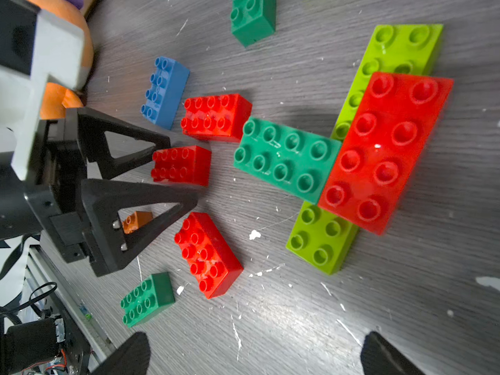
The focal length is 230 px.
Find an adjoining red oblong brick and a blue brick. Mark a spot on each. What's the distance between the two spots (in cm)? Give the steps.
Adjoining red oblong brick: pixel (402, 104), depth: about 10.0 cm
Blue brick: pixel (168, 78), depth: about 24.4 cm
Gap across the image: about 17.8 cm
Depth gap = 24.4 - 10.0 = 14.4 cm
Straight-line distance = sqrt(gap across the image^2 + depth gap^2) = sqrt(17.8^2 + 14.4^2) = 22.9 cm
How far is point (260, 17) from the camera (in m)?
0.18
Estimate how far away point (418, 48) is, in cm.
11.2
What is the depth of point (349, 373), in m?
0.14
